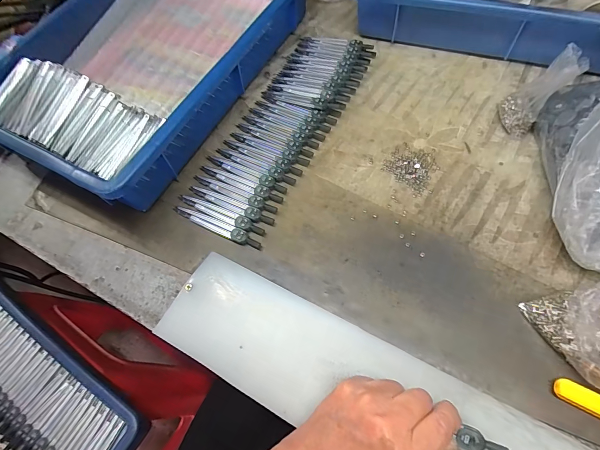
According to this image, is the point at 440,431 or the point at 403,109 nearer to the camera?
the point at 440,431

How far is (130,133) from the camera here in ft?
1.250

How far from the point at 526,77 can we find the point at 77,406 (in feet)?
2.307

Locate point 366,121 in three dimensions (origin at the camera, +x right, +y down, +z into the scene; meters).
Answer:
(0.084, -0.130, 0.425)

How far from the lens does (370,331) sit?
31.8 centimetres

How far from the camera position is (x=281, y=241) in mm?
363

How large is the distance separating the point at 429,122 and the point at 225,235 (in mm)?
277

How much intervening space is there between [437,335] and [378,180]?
0.170m

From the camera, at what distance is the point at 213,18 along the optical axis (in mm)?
506

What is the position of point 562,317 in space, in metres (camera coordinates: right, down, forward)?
(0.222, 0.078, 0.294)

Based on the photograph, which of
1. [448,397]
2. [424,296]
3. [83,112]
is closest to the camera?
[448,397]

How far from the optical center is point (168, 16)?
0.506m

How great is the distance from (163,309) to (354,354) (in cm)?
18.5

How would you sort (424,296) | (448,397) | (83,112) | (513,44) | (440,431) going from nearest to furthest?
(440,431) < (448,397) < (424,296) < (83,112) < (513,44)

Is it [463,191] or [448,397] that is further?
[463,191]

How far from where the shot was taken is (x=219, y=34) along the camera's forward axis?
1.623ft

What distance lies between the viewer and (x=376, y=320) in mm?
323

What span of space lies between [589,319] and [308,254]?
23.5cm

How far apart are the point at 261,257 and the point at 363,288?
106mm

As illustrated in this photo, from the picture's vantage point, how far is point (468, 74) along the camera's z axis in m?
0.443

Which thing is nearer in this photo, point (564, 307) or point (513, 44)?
point (564, 307)

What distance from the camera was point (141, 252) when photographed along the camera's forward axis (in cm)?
37.0

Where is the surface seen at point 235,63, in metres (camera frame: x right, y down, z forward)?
(-0.074, -0.188, 0.391)
